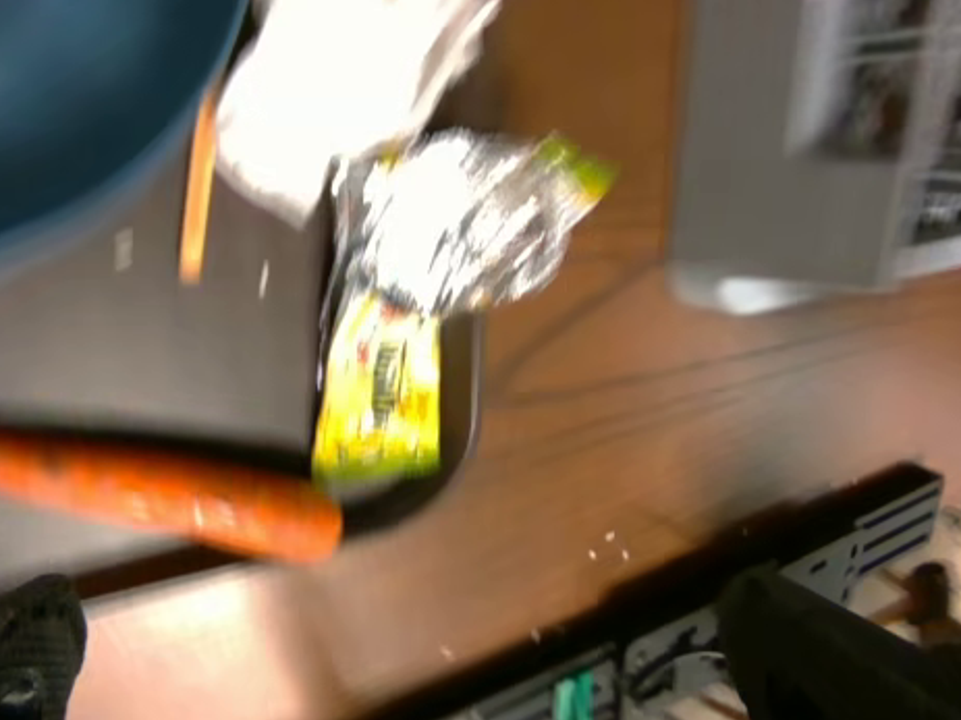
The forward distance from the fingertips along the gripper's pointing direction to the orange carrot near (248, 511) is 11.7 cm.
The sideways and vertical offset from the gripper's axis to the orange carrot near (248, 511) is 5.3 cm to the left and 7.5 cm down.
